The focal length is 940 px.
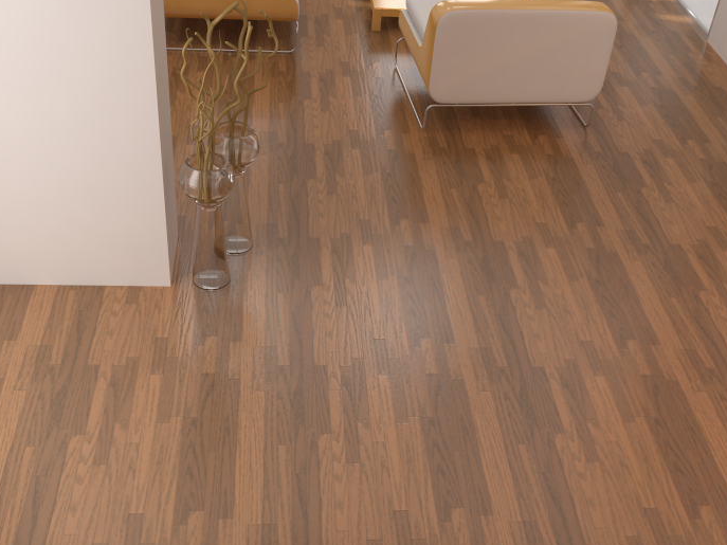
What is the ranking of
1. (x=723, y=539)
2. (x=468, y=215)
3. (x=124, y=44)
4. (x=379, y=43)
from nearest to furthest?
(x=723, y=539)
(x=124, y=44)
(x=468, y=215)
(x=379, y=43)

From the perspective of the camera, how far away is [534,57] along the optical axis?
463 cm

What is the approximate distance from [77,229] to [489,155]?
2.11 metres

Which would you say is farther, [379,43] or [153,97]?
[379,43]

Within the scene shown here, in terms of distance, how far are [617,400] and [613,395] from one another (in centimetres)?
3

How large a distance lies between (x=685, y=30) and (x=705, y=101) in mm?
1037

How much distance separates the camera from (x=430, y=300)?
3.72m

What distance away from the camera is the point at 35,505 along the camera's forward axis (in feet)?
9.18

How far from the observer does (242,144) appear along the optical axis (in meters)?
3.55

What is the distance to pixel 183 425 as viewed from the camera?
3.09 meters

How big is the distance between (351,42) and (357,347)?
2.71m

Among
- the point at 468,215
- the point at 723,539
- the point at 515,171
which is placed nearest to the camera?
the point at 723,539

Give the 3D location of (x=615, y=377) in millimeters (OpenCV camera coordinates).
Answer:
(926, 385, 3437)

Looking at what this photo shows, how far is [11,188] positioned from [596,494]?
2273mm

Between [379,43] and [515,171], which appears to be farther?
[379,43]

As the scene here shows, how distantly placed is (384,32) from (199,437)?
11.3ft

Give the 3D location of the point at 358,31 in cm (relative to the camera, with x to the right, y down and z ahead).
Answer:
(-3, -147, 577)

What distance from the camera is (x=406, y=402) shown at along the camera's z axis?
3.25 meters

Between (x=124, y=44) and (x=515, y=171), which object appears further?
(x=515, y=171)

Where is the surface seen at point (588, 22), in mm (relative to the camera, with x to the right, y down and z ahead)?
(1088, -1204, 4560)

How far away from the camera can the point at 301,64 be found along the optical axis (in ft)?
17.5

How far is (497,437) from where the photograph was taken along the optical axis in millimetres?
3153

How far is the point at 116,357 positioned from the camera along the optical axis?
3332 mm
